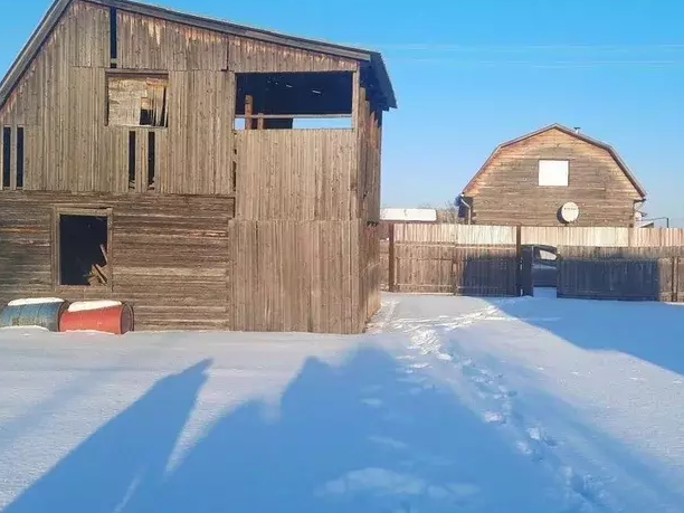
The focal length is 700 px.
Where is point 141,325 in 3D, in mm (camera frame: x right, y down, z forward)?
(-4026, 1405, 14824)

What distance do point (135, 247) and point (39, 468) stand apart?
9164 millimetres

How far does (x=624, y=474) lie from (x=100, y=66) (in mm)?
13026

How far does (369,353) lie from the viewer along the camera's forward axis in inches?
468

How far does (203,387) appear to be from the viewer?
29.6 ft

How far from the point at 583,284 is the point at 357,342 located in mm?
12448

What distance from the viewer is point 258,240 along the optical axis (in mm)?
14337

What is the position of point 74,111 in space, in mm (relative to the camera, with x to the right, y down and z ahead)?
(-5421, -2976, 15036)

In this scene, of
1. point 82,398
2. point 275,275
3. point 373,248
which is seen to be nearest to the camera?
point 82,398

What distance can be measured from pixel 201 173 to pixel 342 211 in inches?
118

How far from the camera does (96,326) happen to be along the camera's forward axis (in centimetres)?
1425

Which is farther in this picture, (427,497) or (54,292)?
(54,292)

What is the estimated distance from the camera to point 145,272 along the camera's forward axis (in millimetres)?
14793

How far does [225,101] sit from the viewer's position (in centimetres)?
1441

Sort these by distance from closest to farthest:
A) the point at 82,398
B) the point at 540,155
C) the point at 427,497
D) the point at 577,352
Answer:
the point at 427,497, the point at 82,398, the point at 577,352, the point at 540,155

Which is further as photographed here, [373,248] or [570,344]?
[373,248]

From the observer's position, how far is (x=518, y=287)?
24.0 meters

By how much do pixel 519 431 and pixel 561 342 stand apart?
6713 millimetres

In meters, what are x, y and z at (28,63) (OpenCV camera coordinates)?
(-6.33, -3.94, 15.08)

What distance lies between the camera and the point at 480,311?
1923 centimetres

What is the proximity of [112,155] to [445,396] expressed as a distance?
9427 mm

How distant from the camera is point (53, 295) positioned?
49.9 ft
